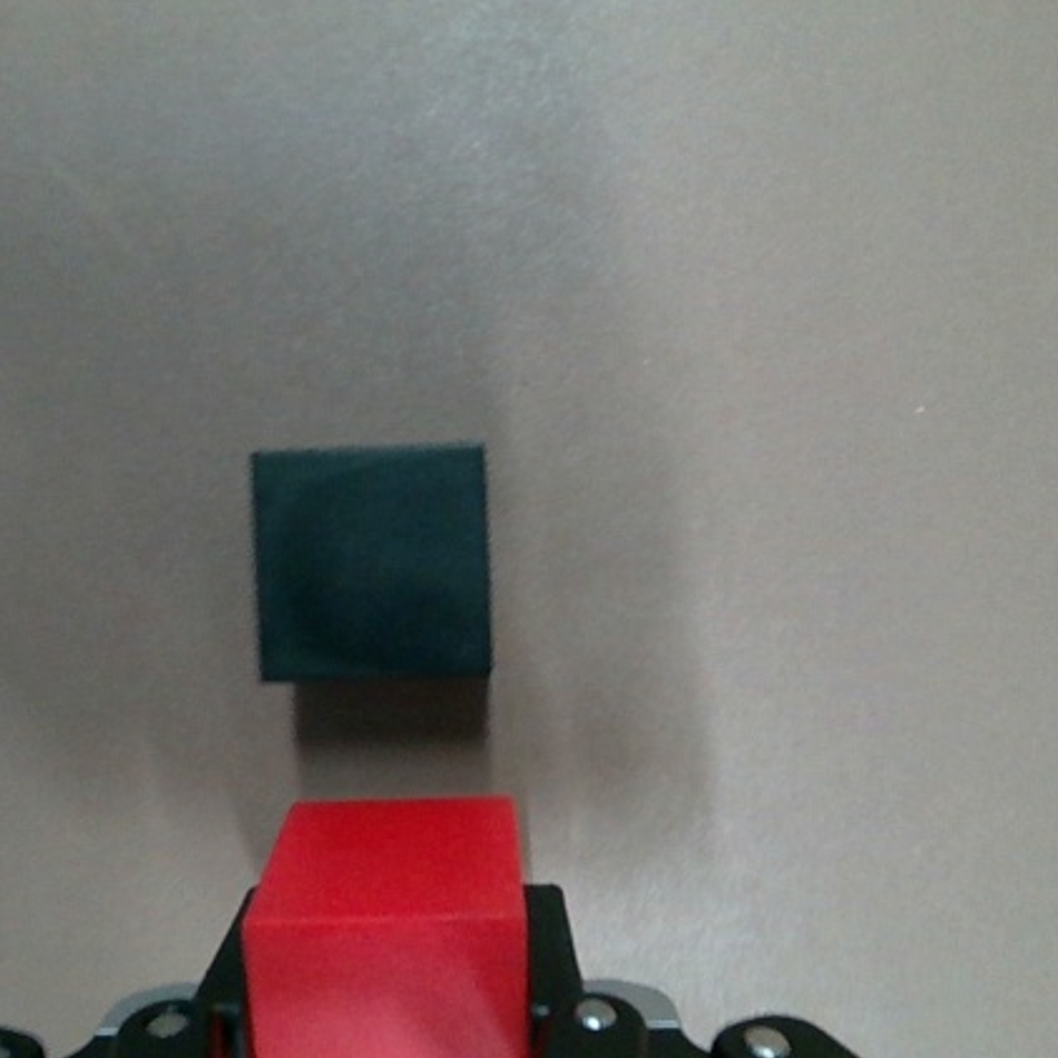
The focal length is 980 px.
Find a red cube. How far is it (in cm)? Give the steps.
Position in the image: (390, 968)
Edge pixels: (248, 981), (529, 974)
Size in the image = √((529 - 248)² + (981 - 974)²) = 281 px
Actual size ≈ 3.5 cm
Distance from the camera = focal length · actual size / size in the image = 980 · 3.5 / 281 = 12.2 cm
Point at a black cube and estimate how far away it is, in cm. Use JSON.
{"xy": [370, 561], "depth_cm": 14.3}
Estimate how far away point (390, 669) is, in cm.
14.5
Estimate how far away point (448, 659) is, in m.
0.146
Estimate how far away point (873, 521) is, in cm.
17.9
